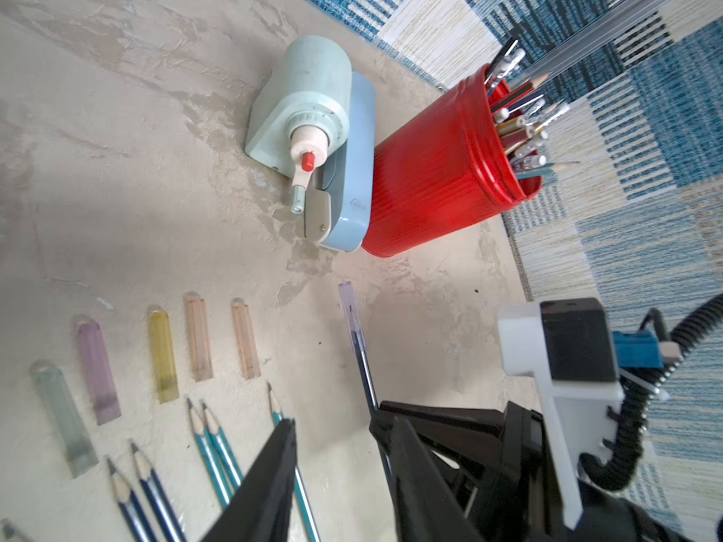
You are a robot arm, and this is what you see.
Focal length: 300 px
Prompt: Give the up/down error between the gripper's forward axis and the teal pencil at (302, 499), measured in the wrist camera view. Roughly is fine.
Response: 13 cm down

Prompt: Looking at the gripper, is the teal pencil at (302, 499) off to its left or its right?
Response: left

Prompt: how far forward along the approach axis is the teal pencil at (302, 499) relative to the finger tips
Roughly is fine.
Response: 5 cm

